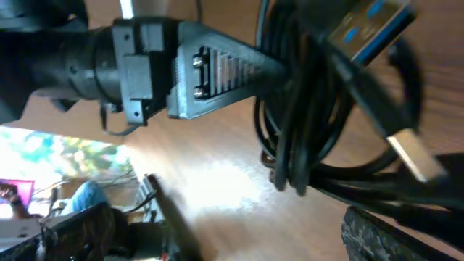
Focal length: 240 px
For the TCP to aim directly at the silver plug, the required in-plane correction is 2.5 inches to the right and 1.2 inches up.
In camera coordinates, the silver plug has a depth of 3.2 inches.
